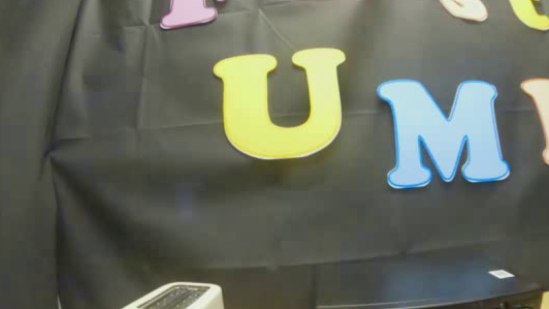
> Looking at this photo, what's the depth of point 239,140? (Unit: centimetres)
It's roughly 83.6 cm from the lens.
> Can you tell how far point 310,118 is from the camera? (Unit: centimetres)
84.8 cm or so.
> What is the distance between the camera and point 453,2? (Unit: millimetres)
Roughly 912 mm.
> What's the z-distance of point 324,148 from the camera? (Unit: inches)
Approximately 32.7 in.
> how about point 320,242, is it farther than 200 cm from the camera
nope
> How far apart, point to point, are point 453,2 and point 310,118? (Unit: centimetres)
About 73.8 cm, straight-line.
